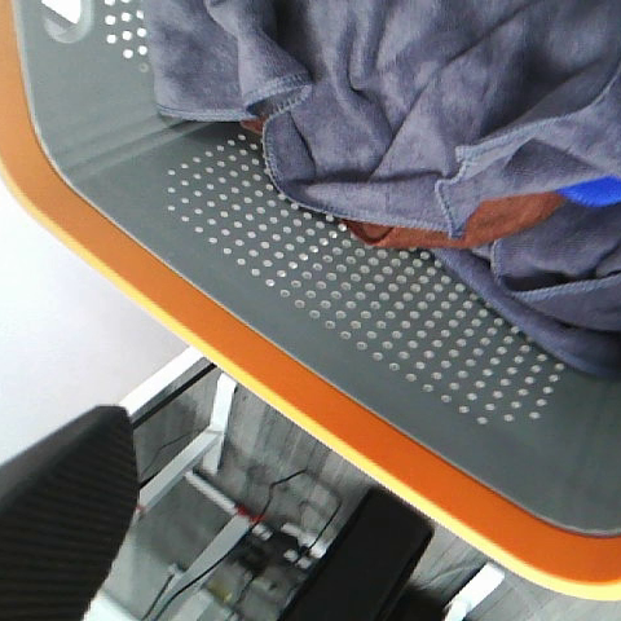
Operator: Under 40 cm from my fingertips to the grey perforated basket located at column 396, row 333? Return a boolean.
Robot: true
